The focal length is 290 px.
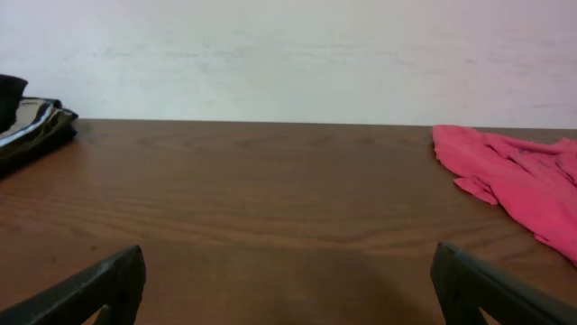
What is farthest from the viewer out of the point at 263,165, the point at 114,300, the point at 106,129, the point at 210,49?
the point at 106,129

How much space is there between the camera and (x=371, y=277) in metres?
0.29

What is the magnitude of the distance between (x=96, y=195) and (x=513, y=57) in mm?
693

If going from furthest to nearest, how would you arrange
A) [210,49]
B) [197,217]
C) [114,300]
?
[210,49], [197,217], [114,300]

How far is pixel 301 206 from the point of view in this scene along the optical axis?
0.38m

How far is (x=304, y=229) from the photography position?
0.35m

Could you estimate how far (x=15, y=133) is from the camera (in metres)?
0.45

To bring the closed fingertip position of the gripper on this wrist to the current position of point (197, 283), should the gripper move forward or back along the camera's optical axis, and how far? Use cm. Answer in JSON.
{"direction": "forward", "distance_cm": 19.0}

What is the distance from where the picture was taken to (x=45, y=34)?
1.848ft

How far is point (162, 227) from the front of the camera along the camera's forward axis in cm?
35.1

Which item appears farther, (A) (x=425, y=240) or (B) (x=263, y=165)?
(B) (x=263, y=165)

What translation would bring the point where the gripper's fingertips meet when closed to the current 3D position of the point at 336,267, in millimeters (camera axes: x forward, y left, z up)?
(205, -52, -74)

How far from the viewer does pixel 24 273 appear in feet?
0.97

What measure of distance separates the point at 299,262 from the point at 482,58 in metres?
0.47

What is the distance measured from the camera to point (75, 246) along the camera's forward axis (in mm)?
326

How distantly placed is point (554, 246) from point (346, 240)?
0.735ft

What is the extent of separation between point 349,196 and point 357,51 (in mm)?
267

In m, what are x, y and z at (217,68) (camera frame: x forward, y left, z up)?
(0.556, 0.130, 0.177)

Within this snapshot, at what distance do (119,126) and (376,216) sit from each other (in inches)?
21.14

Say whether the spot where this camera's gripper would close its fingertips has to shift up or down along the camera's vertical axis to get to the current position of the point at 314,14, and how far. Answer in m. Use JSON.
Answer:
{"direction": "up", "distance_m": 0.280}

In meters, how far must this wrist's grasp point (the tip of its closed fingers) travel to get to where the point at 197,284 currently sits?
0.22

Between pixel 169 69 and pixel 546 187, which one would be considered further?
pixel 169 69

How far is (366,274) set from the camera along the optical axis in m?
0.29

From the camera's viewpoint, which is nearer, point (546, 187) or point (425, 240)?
point (425, 240)

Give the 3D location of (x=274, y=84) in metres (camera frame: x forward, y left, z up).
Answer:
(0.558, 0.022, 0.146)

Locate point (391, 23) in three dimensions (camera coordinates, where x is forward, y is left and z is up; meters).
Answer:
(0.483, -0.176, 0.228)

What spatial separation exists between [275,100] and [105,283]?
522 millimetres
